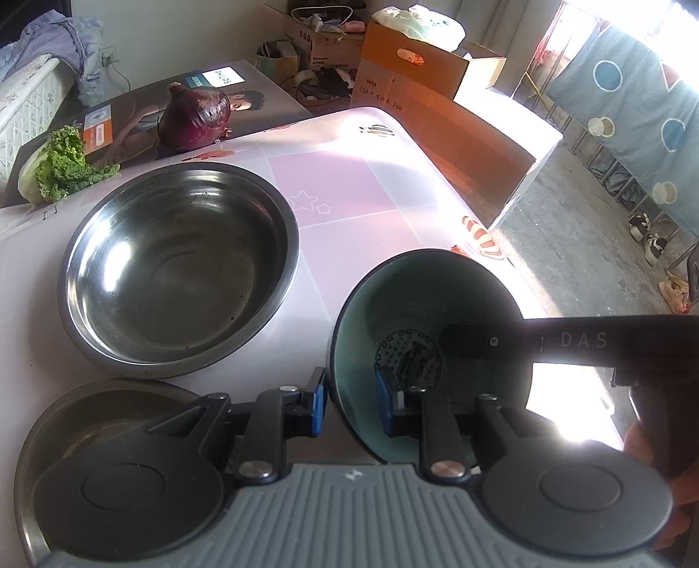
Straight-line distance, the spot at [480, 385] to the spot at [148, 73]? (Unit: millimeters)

Approximately 1746 mm.

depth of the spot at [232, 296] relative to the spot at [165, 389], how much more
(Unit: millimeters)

Approximately 71 mm.

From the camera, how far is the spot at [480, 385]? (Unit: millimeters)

Approximately 167 mm.

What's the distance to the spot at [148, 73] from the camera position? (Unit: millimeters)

Approximately 1032 mm.

